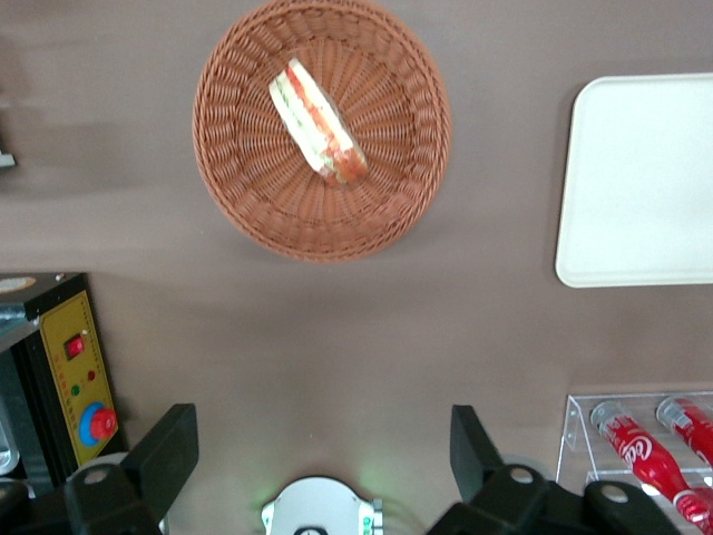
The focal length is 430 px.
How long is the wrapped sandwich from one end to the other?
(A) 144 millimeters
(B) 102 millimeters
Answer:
(A) 144 millimeters
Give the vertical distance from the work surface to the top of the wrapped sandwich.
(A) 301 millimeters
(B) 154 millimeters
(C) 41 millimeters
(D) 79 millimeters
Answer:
(D) 79 millimeters
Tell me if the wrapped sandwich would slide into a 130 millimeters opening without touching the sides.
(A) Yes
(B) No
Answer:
(A) Yes
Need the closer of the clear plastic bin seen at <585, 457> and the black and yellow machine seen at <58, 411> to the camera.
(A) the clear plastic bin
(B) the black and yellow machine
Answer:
(B) the black and yellow machine
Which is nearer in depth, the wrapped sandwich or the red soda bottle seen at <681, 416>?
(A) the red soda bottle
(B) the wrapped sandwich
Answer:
(B) the wrapped sandwich
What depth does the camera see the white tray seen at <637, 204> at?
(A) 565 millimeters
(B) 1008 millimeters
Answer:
(A) 565 millimeters
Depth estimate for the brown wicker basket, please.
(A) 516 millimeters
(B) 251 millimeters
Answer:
(A) 516 millimeters
